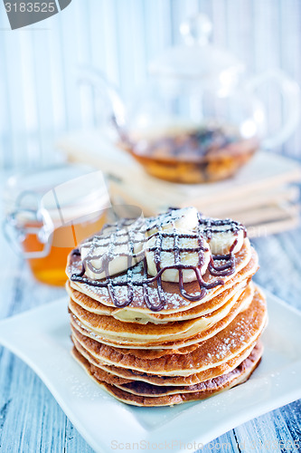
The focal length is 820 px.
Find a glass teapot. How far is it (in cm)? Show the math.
Location: (198, 110)
Endpoints: (115, 121), (299, 100)
Apparent size = sqrt((299 - 115)^2 + (121 - 100)^2) = 185 px
Actual size ≈ 16.5 cm
Distance from the camera = focal length * actual size / apparent size = 820 * 16.5 / 185 = 73.1 cm
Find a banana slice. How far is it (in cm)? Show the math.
Location: (113, 252)
Endpoints: (85, 266), (145, 236)
Apparent size = sqrt((145 - 85)^2 + (266 - 236)^2) = 67 px
Actual size ≈ 4.0 cm
Distance from the camera = focal length * actual size / apparent size = 820 * 4.0 / 67 = 49.0 cm
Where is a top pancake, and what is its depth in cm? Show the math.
Location: (153, 293)
Endpoints: (75, 289), (256, 269)
Apparent size = sqrt((256 - 75)^2 + (289 - 269)^2) = 182 px
Actual size ≈ 10.1 cm
Distance from the camera = focal length * actual size / apparent size = 820 * 10.1 / 182 = 45.5 cm
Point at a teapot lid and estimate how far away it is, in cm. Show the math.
Location: (195, 54)
Endpoints: (151, 62), (232, 54)
Apparent size = sqrt((232 - 151)^2 + (62 - 54)^2) = 81 px
Actual size ≈ 7.1 cm
Distance from the camera = focal length * actual size / apparent size = 820 * 7.1 / 81 = 71.9 cm
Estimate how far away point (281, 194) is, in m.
0.724
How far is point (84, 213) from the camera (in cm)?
63.3
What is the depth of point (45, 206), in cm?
62.1
